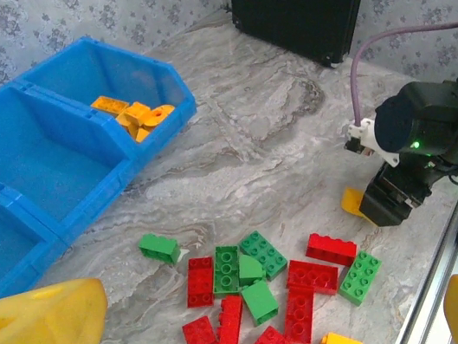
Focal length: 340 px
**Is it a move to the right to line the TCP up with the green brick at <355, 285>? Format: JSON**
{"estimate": true}

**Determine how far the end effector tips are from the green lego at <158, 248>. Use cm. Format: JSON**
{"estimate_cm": 38.6}

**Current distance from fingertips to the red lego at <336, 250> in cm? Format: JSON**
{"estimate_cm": 37.1}

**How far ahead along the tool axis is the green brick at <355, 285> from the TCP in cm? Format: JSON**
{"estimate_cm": 25.6}

